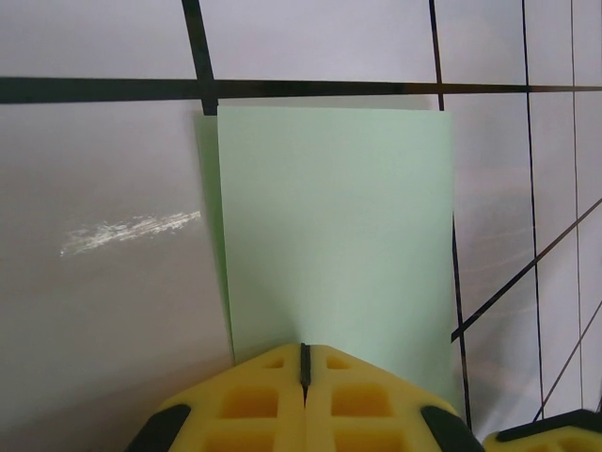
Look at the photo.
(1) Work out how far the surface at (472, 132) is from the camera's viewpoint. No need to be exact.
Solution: Somewhere near 16 cm.
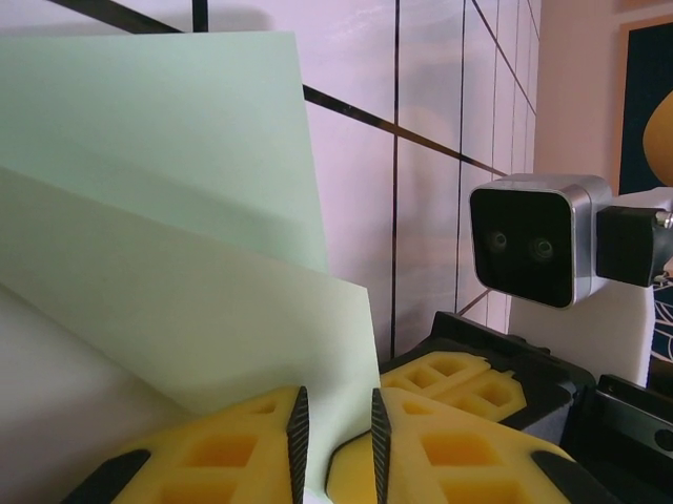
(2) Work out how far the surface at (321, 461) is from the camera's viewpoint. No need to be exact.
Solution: Somewhere near 11 cm.
